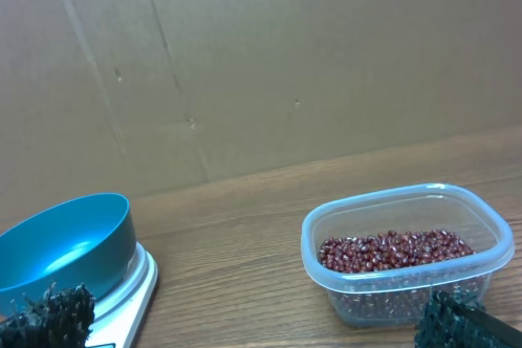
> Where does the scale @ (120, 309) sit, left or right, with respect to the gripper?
left
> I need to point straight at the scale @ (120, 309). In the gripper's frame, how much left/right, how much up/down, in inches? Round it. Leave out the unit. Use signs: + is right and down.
(-6, 8)
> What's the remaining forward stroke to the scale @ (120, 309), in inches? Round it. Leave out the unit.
7
